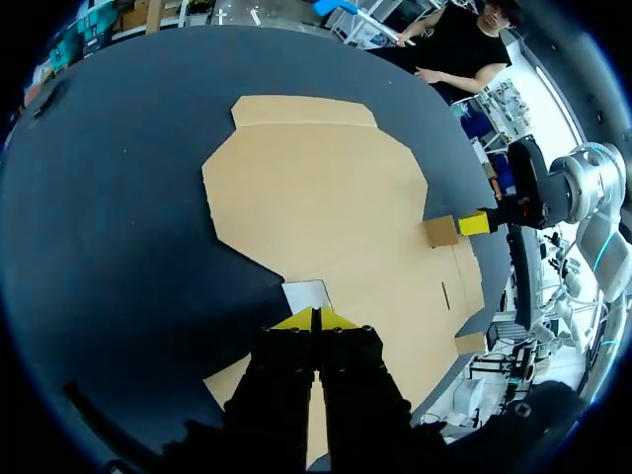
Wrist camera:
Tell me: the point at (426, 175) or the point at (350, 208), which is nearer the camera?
The point at (350, 208).
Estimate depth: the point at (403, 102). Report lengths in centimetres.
Approximately 32.2cm.
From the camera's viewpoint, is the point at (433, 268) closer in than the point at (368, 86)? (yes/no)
Yes.
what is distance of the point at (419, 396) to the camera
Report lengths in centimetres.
Approximately 17.1cm.
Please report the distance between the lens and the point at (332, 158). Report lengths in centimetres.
Approximately 19.6cm.
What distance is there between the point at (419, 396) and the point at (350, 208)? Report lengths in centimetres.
Approximately 24.0cm.
